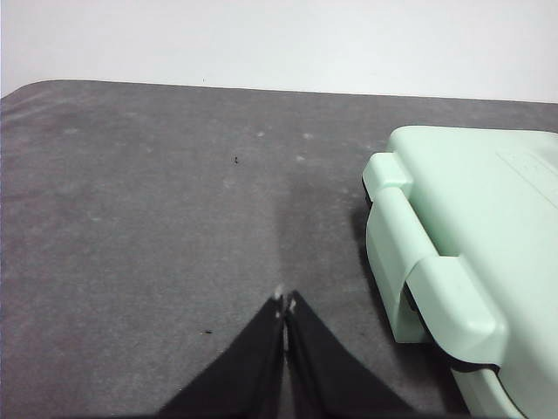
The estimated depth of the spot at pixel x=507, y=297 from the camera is 17.7 cm.
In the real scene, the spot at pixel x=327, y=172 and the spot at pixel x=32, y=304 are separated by 30.2 cm, point to point.
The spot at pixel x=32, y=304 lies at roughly 26.6 cm from the camera.
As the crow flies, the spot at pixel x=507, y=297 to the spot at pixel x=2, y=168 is 46.4 cm.
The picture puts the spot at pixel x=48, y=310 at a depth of 26.2 cm.
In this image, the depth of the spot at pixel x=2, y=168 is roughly 41.1 cm.
